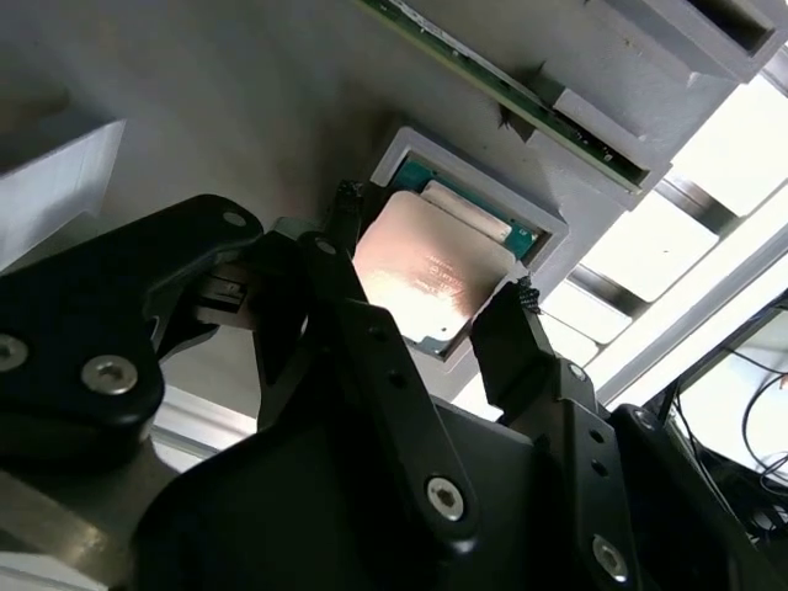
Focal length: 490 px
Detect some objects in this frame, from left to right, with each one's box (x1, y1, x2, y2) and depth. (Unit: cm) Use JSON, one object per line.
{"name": "green circuit board", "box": [357, 0, 649, 193], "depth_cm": 11.3}
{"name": "green circuit board", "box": [389, 158, 538, 260], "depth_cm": 13.2}

